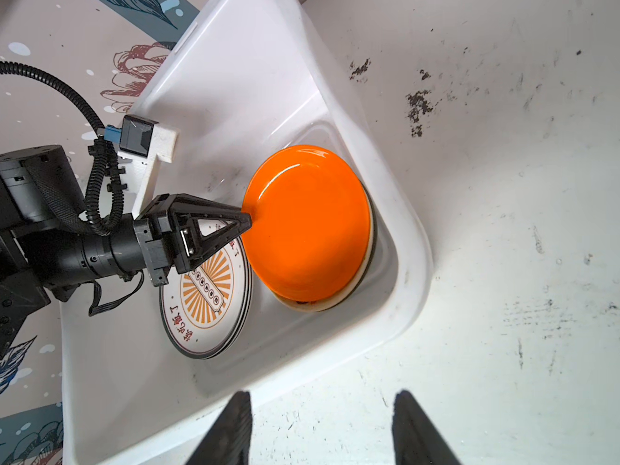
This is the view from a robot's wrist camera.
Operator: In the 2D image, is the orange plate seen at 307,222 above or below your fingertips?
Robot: The orange plate seen at 307,222 appears above the fingertips in the 2D image.
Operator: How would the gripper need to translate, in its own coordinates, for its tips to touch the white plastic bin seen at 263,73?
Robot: Estimate: 6.0 centimeters to the left, 7.3 centimeters up and 32.1 centimeters forward.
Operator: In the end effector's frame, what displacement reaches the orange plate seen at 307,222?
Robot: Using the gripper's own axes, the move from the fingertips to the orange plate seen at 307,222 is 1.2 centimeters to the left, 6.3 centimeters down and 24.6 centimeters forward.
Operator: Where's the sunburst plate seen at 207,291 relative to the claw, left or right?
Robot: Pretty sure it's left.
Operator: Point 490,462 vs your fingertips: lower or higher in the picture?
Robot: In the picture, point 490,462 appears lower than the fingertips.
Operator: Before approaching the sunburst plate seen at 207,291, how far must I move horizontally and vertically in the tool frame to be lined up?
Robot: In the gripper's own frame, pointing the fingers straight at the sunburst plate seen at 207,291 calls for a shift of 15.2 centimeters to the left and 17.9 centimeters down.
